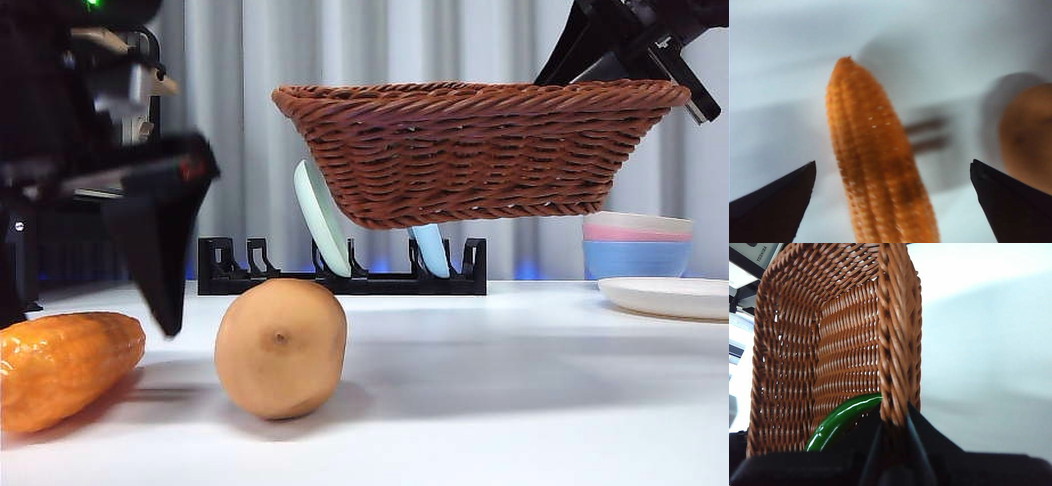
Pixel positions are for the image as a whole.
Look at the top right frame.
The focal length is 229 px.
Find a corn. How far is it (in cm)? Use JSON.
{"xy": [881, 167], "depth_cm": 10.4}
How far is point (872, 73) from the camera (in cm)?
15.9
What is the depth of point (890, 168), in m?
0.10
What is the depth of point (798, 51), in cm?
15.2
